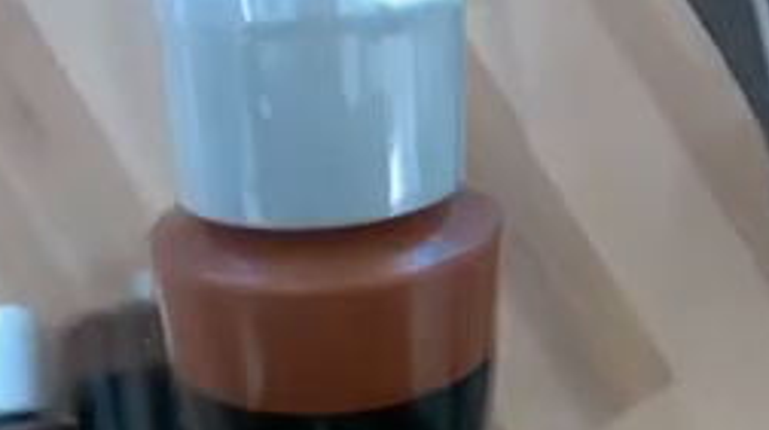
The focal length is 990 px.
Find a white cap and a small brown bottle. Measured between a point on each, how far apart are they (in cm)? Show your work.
White cap: pixel (312, 16), depth ≈ 7.8 cm
Small brown bottle: pixel (324, 245), depth ≈ 8.4 cm
Gap in the image plane ≈ 1.8 cm
Depth gap = 8.4 - 7.8 = 0.6 cm
Total distance = sqrt(gap in the image plane^2 + depth gap^2) = sqrt(1.8^2 + 0.6^2) = 1.9 cm
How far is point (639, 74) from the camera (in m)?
0.241
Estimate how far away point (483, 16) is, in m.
0.240
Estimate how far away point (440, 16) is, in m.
0.083
